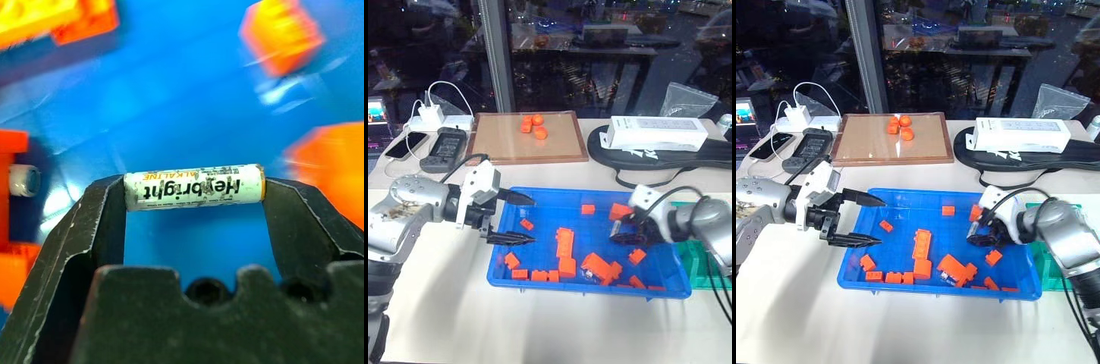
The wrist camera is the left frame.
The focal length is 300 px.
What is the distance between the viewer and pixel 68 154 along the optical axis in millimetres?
131

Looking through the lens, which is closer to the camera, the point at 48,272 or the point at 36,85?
the point at 48,272

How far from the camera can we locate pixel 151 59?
0.467ft

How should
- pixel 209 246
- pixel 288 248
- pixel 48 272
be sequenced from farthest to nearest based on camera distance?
pixel 209 246
pixel 288 248
pixel 48 272

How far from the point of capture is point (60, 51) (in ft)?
0.458

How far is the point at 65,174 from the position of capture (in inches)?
5.09

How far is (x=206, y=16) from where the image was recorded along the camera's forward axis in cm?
15.1

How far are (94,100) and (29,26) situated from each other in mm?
38

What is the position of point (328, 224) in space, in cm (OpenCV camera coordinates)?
(3.4, 1.0, 7.1)

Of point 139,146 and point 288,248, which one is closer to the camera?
point 288,248

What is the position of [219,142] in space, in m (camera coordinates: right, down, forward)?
(0.016, -0.018, 0.133)

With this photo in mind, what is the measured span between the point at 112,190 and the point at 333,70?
12.6 cm

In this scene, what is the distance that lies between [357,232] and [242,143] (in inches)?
2.82

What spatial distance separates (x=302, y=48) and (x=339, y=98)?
0.033 metres

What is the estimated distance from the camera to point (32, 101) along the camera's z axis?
0.439 ft

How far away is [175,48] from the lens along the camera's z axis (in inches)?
5.72

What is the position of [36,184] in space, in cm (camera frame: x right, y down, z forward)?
(-6.2, 0.1, 12.5)

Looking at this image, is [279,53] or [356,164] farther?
[279,53]

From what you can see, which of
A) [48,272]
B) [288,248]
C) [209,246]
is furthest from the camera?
[209,246]

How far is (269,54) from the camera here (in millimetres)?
143

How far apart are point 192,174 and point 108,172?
0.043 meters

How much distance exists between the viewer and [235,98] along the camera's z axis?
5.54 inches

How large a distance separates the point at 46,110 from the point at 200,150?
7.3cm
